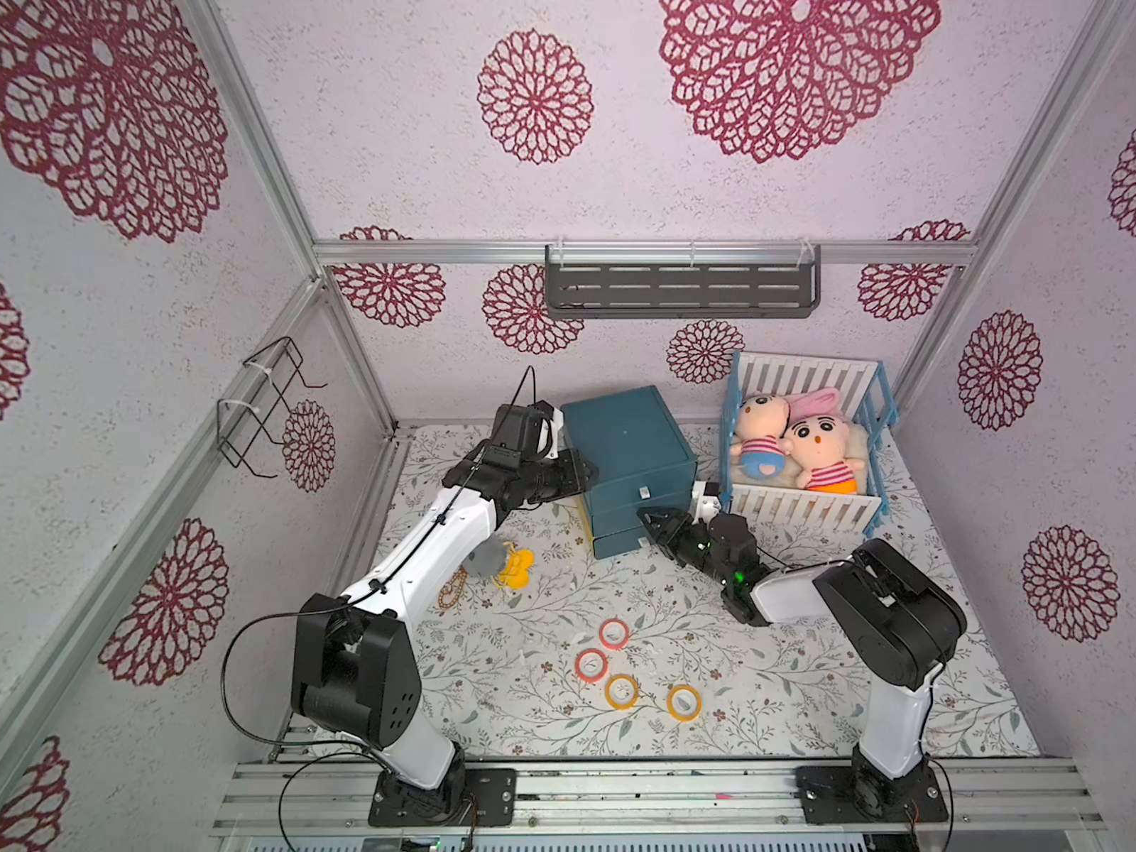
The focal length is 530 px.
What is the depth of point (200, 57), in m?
0.713
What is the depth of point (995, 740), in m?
0.808
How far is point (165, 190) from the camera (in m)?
0.658
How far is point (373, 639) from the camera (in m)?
0.435
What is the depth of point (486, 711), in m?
0.834
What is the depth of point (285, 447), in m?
0.908
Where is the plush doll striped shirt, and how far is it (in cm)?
(816, 446), 100.1 cm
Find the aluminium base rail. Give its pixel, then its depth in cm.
(280, 797), 70.7 cm
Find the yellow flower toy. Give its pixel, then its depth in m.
(516, 574), 0.989 m
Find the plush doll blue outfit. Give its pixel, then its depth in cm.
(763, 421), 105.1 cm
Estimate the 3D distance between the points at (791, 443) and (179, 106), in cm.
104.6
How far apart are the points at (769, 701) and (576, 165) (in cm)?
91.7
